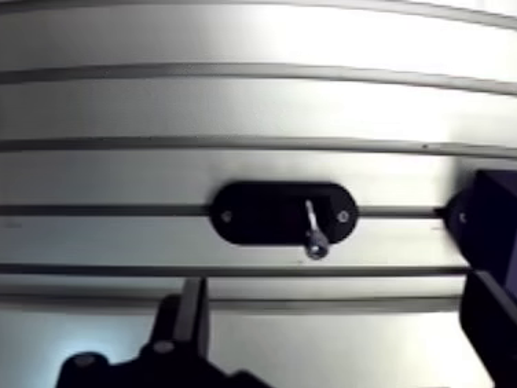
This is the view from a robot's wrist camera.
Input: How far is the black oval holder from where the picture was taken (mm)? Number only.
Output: 361
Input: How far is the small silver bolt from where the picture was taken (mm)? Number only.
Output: 344
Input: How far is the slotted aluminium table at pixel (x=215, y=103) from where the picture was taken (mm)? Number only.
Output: 347
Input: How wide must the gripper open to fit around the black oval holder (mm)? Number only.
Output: 44
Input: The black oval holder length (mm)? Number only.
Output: 104
